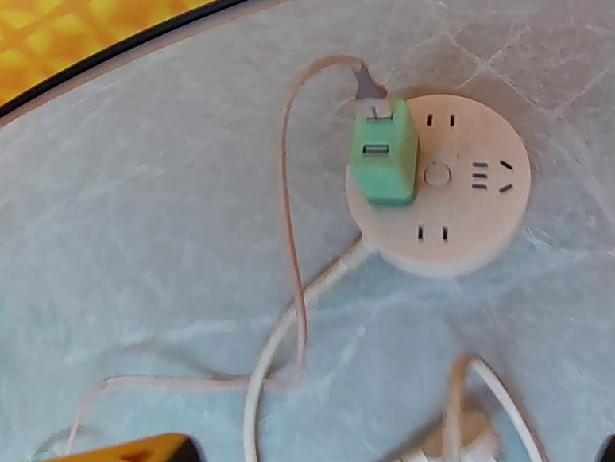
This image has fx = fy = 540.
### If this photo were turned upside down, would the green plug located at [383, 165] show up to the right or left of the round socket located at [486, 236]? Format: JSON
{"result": "right"}

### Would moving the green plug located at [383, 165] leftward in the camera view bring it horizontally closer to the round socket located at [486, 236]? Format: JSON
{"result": "no"}

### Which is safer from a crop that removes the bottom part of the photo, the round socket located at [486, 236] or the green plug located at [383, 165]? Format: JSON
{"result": "the green plug"}

